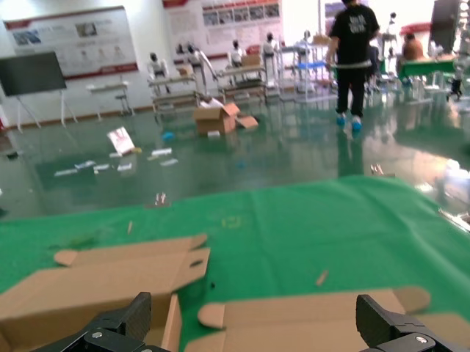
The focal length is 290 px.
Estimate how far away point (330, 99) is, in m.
6.271
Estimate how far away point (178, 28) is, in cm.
604.0
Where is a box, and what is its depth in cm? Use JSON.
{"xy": [214, 119], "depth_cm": 431.4}
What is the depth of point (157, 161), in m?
3.766
